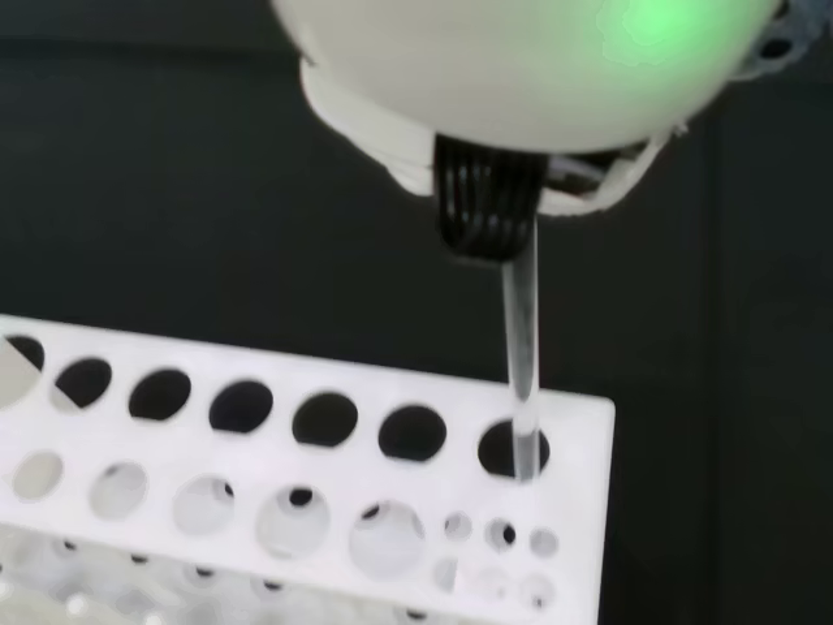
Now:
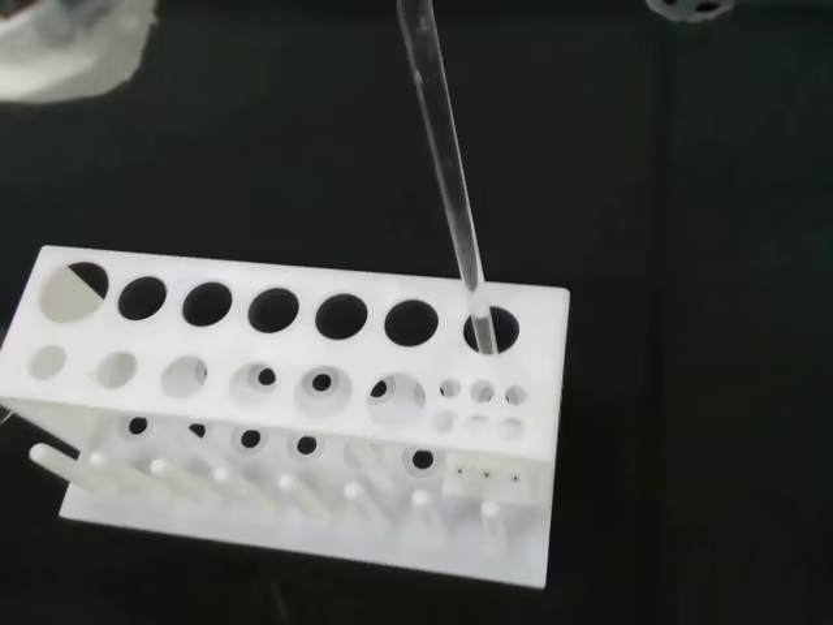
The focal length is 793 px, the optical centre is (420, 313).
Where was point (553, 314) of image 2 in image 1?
[595, 433]
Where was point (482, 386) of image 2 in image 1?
[499, 525]
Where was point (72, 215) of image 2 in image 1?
[38, 277]
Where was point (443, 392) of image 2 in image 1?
[448, 531]
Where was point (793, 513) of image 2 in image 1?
out of view
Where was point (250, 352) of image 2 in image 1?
[205, 460]
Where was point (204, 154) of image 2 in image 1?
[195, 216]
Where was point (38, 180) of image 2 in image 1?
[7, 236]
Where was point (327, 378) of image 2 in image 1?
[311, 487]
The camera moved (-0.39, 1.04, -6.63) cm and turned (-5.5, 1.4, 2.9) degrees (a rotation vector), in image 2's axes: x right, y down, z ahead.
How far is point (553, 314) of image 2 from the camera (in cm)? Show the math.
Same point in image 1: (595, 433)
Lens distortion: small
With the camera's turn undone = (595, 433) rotated by (5.5, -1.4, -2.9) degrees = (577, 347)
Shift in y = 347 - 314 = 33 px
Pixels from centre = 347 - 313 = 34 px
Depth = (focal length · move down - pixels from centre · move ahead) / shift = (793 · 1.04 - 34 · (-6.63)) / 33 = (824.72 - (-225.42)) / 33 = 1050.14 / 33 = 31.8 cm
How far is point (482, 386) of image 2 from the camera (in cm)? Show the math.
Same point in image 1: (499, 525)
Lens distortion: small
With the camera's turn undone = (499, 525) rotated by (5.5, -1.4, -2.9) degrees = (487, 441)
Shift in y = 441 - 386 = 55 px
Pixels from centre = 441 - 313 = 128 px
Depth = (focal length · move down - pixels from centre · move ahead) / shift = (793 · 1.04 - 128 · (-6.63)) / 55 = (824.72 - (-848.64)) / 55 = 1673.36 / 55 = 30.4 cm
